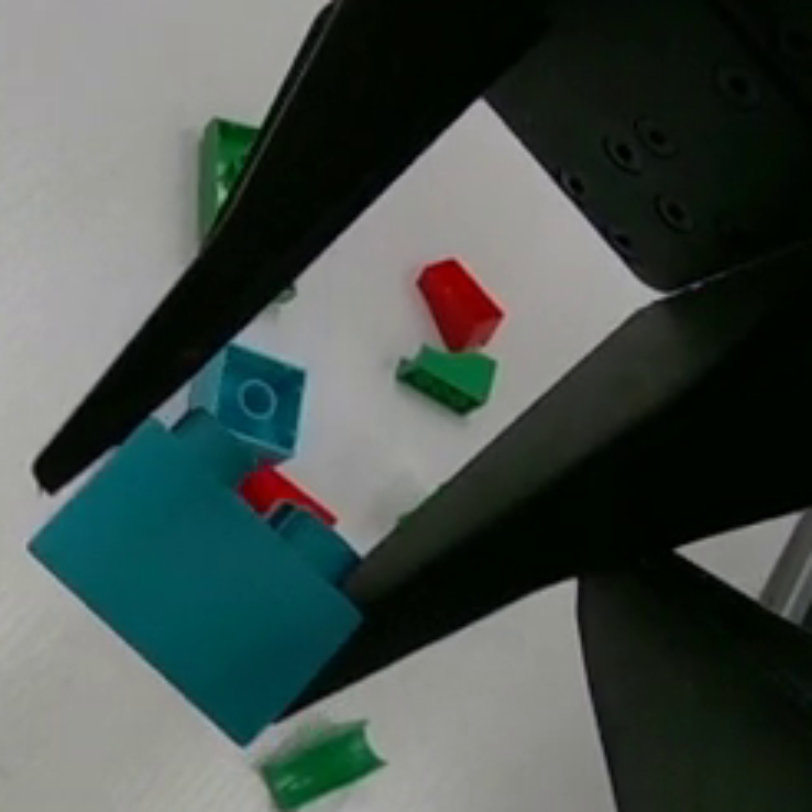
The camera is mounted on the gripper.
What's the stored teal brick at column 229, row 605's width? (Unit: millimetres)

I'd say 19 mm.

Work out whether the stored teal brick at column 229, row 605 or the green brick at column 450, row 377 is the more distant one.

The green brick, I'd say.

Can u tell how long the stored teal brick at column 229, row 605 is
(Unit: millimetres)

Looks like 32 mm.

